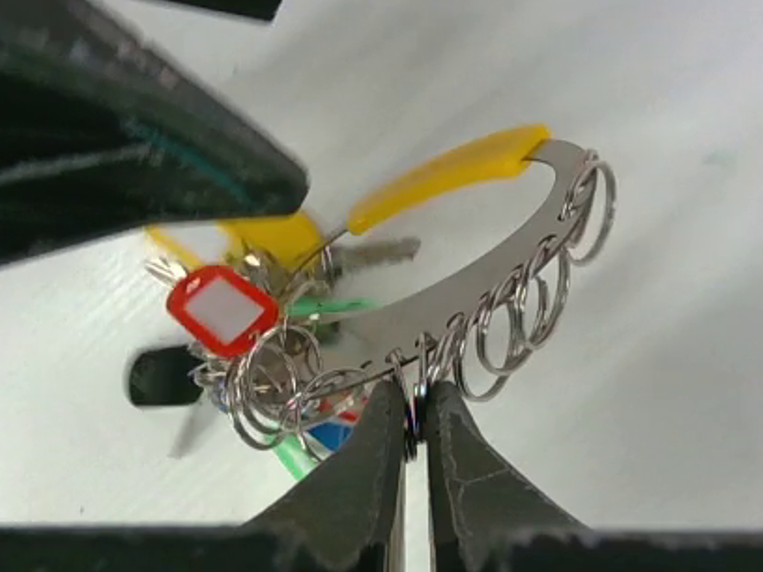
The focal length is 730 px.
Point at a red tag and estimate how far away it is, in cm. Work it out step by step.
Pixel: (217, 305)
Edge pixels: (195, 337), (247, 281)
Span in pixels = √((247 - 195)² + (337 - 281)²) = 76 px
Actual span ≈ 2.1 cm
Depth = focal length × actual span / span in pixels = 730 × 2.1 / 76 = 20.2 cm
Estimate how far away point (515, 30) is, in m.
0.260
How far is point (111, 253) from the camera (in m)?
0.275
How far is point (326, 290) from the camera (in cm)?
27.0
